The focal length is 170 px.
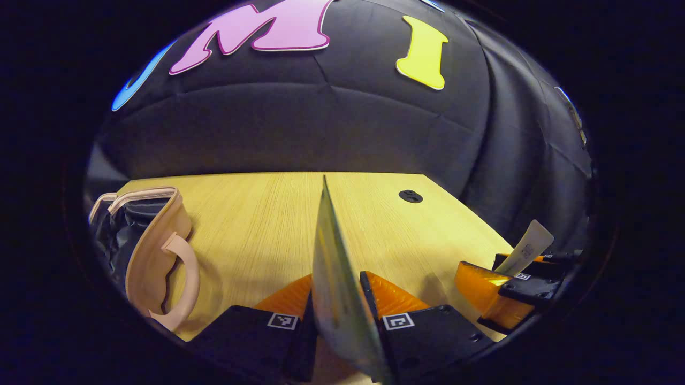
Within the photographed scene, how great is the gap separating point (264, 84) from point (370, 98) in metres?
0.222

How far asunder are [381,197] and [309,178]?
172 millimetres

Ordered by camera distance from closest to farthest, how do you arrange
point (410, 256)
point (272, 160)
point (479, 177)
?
point (410, 256) < point (272, 160) < point (479, 177)

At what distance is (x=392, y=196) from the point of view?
362 mm

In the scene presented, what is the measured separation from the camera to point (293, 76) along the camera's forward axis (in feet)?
0.794

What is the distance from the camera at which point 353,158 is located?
0.412 metres

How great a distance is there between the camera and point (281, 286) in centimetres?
15.5

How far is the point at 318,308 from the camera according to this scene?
81mm

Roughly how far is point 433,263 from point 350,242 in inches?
4.95

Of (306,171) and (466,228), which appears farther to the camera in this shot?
(306,171)

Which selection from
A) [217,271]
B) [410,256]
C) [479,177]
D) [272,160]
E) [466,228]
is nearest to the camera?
[217,271]

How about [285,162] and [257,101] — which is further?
[285,162]

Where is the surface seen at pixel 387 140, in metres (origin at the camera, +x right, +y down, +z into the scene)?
(0.114, -0.156, 0.392)

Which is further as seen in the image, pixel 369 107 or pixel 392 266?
pixel 369 107

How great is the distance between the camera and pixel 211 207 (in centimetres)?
25.2

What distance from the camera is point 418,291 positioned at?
0.158m

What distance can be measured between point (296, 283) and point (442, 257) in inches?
8.35

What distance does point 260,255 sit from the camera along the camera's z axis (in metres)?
0.190

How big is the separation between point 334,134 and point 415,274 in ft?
1.104

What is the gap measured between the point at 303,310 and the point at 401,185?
0.395 metres

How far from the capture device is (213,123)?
25.7cm

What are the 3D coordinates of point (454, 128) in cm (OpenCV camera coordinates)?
(33.7, -23.0, 39.2)

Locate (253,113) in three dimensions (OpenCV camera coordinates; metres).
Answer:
(-0.178, -0.189, 0.274)
